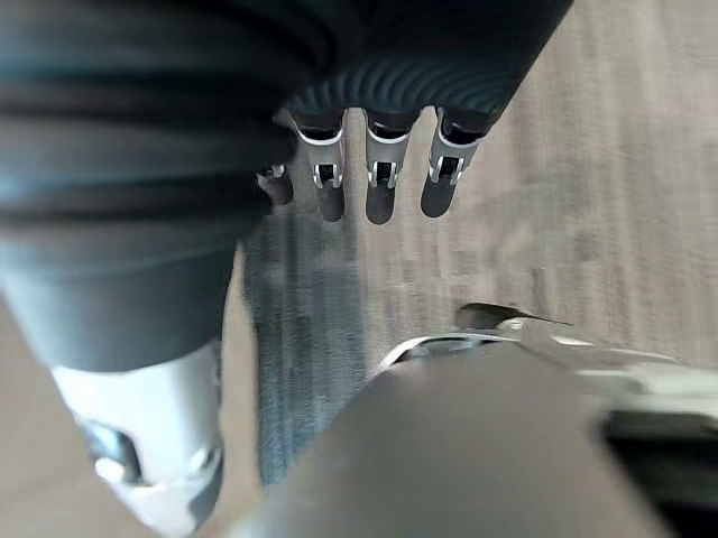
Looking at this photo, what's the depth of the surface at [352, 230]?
73.6 cm
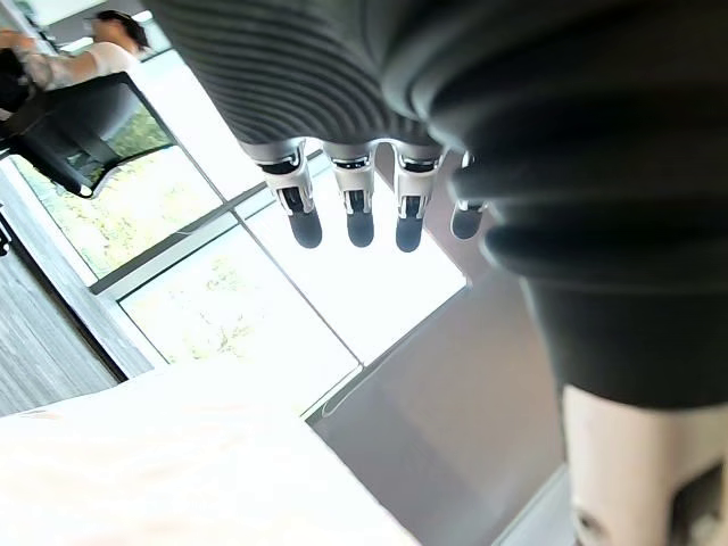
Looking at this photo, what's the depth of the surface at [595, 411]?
6.5 cm
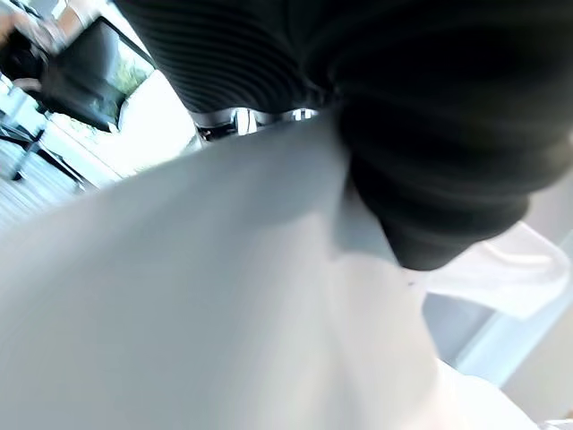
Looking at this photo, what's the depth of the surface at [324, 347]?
7.6 cm
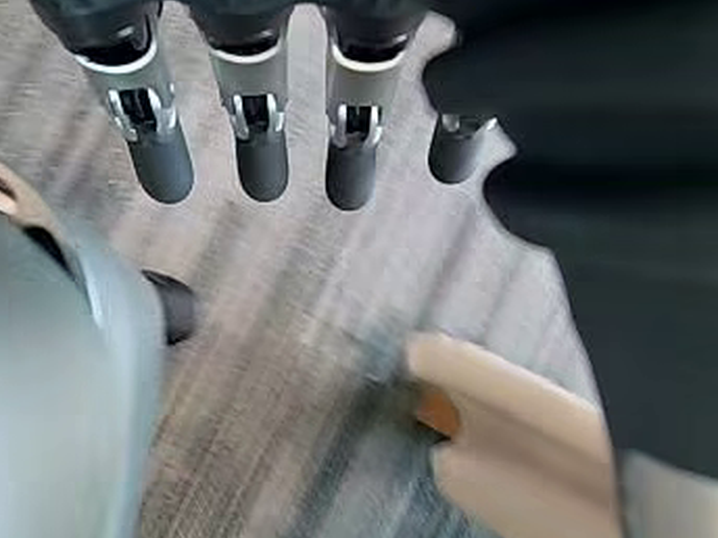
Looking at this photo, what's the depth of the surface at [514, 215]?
7.1 cm
